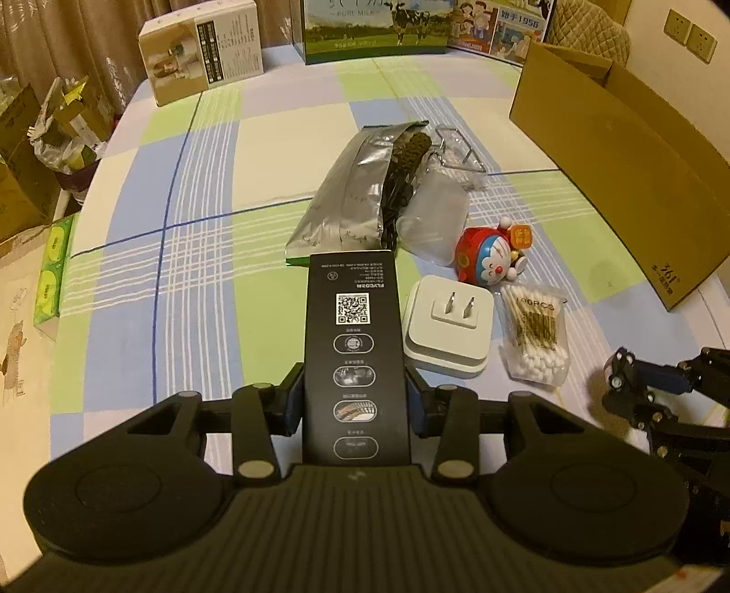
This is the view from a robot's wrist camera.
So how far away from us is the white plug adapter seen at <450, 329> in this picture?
8.4 inches
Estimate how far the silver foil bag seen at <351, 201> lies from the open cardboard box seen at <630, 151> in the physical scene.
11.4 inches
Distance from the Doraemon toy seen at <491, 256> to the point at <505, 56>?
22.3 inches
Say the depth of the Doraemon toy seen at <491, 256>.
9.1 inches
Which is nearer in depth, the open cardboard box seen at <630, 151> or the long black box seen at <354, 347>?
the long black box
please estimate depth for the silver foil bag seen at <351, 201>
9.8 inches
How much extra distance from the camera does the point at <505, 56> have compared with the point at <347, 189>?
10.4 inches
